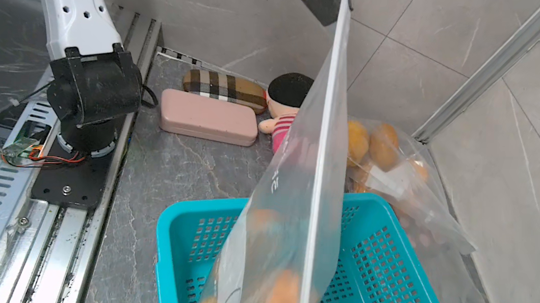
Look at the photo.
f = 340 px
Give the true size of the pink case seen at [191, 114] along its longest axis.
A) 159 mm
B) 106 mm
C) 241 mm
D) 70 mm
A)

Compared to 40 mm, is the pink case seen at [191, 114] wider?
A) No
B) Yes
B)

Camera distance of the plaid case seen at [212, 84]?
A) 278 mm
B) 612 mm
B)

